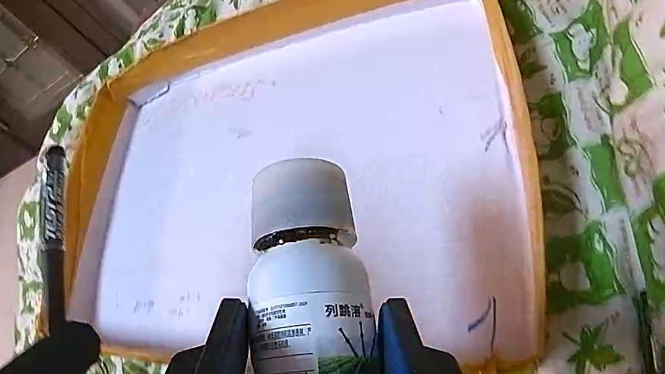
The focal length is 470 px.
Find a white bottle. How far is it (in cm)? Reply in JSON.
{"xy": [314, 345], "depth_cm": 10.4}
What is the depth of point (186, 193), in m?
0.32
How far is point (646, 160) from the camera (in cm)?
12.9
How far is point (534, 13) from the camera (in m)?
0.24
